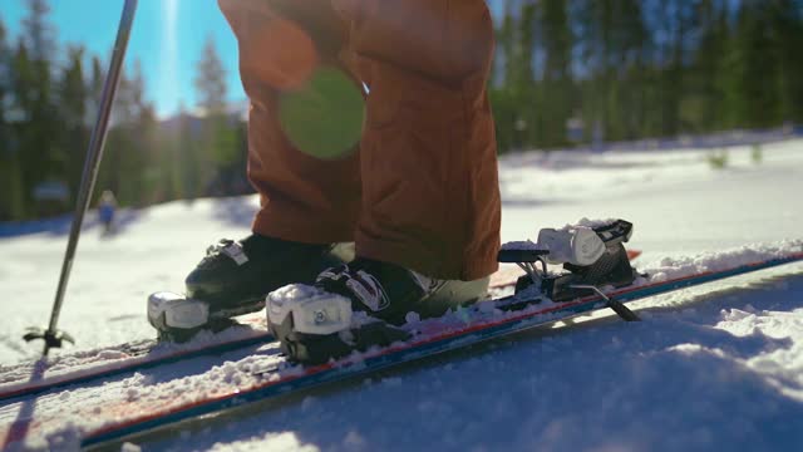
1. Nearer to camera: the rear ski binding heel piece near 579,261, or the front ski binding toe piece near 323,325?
front ski binding toe piece
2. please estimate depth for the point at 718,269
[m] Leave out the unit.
1.41
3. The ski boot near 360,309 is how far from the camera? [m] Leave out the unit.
1.19
